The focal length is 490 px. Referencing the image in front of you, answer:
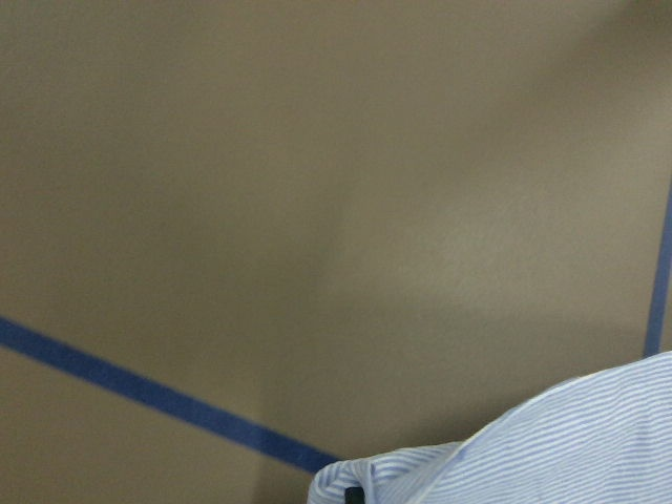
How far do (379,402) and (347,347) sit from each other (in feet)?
0.10

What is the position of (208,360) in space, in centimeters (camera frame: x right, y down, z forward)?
(-5.5, 4.5, 20.9)

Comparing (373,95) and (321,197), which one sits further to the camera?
(373,95)

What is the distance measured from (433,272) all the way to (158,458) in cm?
15.2

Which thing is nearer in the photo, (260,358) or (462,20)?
(260,358)

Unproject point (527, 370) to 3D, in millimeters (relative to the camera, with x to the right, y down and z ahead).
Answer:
(98, 59, 249)

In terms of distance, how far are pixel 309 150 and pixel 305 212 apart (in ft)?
0.12

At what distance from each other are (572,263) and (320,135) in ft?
0.53

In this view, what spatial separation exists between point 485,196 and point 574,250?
0.204 feet

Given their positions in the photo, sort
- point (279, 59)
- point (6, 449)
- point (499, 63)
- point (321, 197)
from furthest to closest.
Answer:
point (499, 63)
point (279, 59)
point (321, 197)
point (6, 449)

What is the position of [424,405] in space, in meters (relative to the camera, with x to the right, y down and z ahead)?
(0.041, 0.071, 0.229)

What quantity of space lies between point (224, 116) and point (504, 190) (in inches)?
6.40

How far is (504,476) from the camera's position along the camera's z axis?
210mm

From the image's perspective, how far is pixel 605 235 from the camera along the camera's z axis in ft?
0.97

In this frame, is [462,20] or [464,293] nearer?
[464,293]

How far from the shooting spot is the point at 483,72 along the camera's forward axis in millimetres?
312

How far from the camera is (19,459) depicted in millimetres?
180

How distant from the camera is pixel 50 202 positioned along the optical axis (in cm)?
21.3

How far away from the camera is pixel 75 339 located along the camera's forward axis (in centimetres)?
19.8

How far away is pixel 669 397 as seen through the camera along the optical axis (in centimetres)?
25.0

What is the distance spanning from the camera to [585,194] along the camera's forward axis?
30.2 centimetres

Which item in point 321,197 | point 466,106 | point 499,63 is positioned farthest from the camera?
point 499,63

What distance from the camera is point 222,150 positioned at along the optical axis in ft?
0.79
